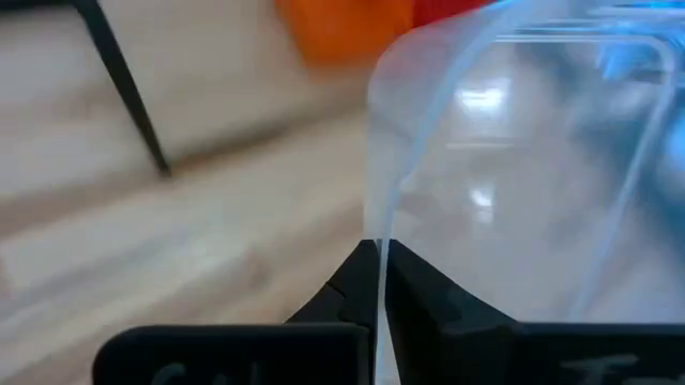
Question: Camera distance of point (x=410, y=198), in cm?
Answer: The camera sees point (x=410, y=198) at a depth of 14.0 centimeters.

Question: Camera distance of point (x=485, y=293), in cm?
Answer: The camera sees point (x=485, y=293) at a depth of 14.8 centimeters.

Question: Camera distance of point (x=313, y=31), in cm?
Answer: The camera sees point (x=313, y=31) at a depth of 38.8 centimeters.

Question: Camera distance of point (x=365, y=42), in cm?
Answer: The camera sees point (x=365, y=42) at a depth of 39.5 centimeters.

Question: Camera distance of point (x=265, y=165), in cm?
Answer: The camera sees point (x=265, y=165) at a depth of 37.7 centimeters.

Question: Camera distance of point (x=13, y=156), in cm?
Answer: The camera sees point (x=13, y=156) at a depth of 31.0 centimeters.

